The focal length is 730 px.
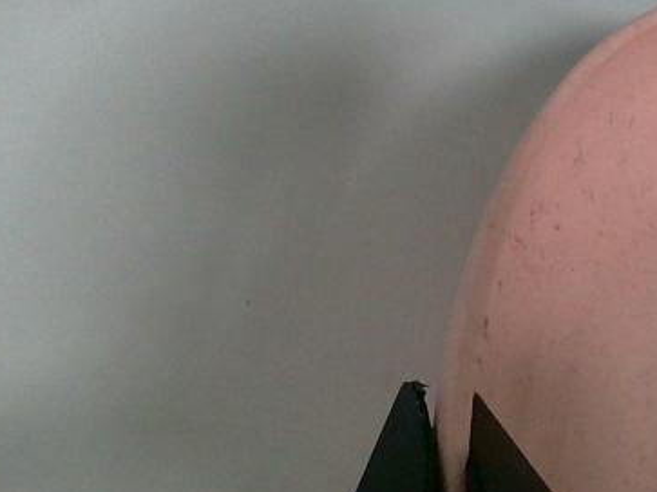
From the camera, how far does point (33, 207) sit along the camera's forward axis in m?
0.18

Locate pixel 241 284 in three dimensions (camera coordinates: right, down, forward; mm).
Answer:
(-21, 10, 180)

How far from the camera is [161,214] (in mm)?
185

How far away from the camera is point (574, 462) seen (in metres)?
0.12

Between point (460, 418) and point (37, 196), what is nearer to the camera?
point (460, 418)

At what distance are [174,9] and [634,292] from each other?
0.481 ft

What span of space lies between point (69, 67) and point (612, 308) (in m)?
0.15

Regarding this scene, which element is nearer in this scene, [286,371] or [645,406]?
[645,406]

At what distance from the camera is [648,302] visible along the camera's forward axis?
0.14 metres

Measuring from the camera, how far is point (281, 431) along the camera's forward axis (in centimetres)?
16.8

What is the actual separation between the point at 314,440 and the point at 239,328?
0.03 metres

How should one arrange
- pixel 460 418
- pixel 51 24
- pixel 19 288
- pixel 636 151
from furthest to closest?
pixel 51 24 > pixel 19 288 > pixel 636 151 > pixel 460 418

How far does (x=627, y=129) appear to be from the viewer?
0.473ft

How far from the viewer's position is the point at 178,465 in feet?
0.53

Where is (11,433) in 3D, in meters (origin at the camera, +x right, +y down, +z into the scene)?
(-0.070, 0.041, 0.161)

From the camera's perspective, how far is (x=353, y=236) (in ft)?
0.62

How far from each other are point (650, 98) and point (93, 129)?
136mm

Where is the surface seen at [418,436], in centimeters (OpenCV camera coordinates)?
(1.1, 2.3, 8.5)

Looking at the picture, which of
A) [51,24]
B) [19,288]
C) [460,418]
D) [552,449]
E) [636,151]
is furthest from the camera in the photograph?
[51,24]

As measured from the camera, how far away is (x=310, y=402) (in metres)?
0.17

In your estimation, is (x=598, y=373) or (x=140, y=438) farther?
(x=140, y=438)

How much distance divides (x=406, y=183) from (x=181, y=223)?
0.06 m

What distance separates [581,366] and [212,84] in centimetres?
12.5
